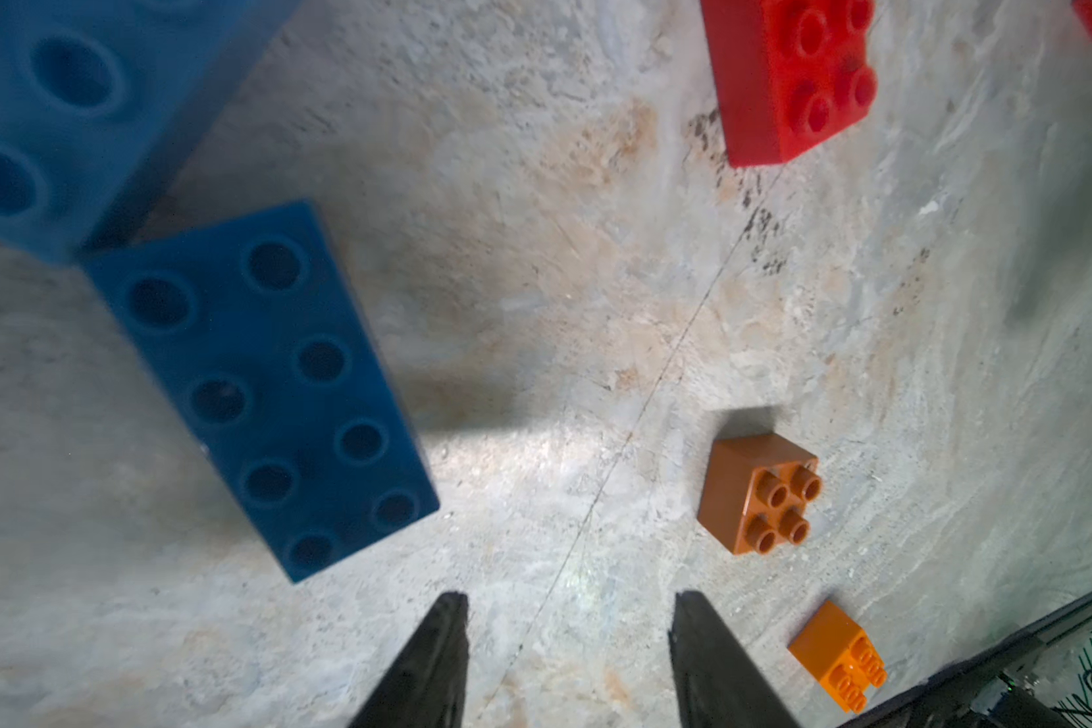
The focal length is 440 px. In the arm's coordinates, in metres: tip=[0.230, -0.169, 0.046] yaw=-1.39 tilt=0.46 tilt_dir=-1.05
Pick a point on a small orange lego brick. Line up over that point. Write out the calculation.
Small orange lego brick: at (834, 651)
Going straight down, the gripper lands at: (512, 502)
Offset right in the image: about 0.149 m
Offset up in the image: about -0.114 m
Image right, in the arm's axes = (cos(yaw), sin(yaw)) = (cos(-1.39), sin(-1.39)) = (0.180, -0.984)
Image up, in the arm's axes = (-sin(yaw), cos(yaw)) = (0.984, 0.180)
Move = offset right * image right + offset up * image up = 0.149 * (0.180, -0.984) + (-0.114) * (0.984, 0.180) = (-0.085, -0.167) m
Target = tip + move = (0.230, -0.169) + (-0.085, -0.167) = (0.145, -0.336) m
Length of the move = sqrt((-0.085)^2 + (-0.167)^2) = 0.187 m
Already lined up (within 0.02 m)? 0.187 >= 0.02, so no
